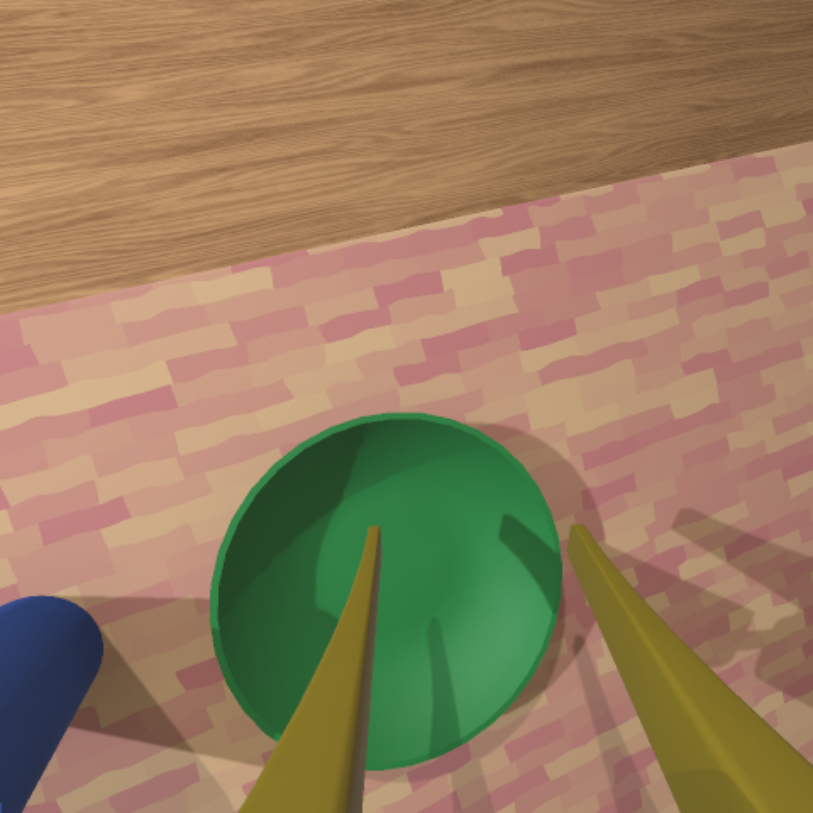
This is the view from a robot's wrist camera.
Query: How much space is there between your fingertips and the bowl seen at (434, 580)?
Result: 7.8 centimeters
Query: What's the straight-line gap from fingertip to the surface at (600, 729)?
Result: 18.7 centimeters
Query: Where is the surface at (620, 461) left-right relative to the gripper fingers, and how far?
Result: right by 9.9 centimeters
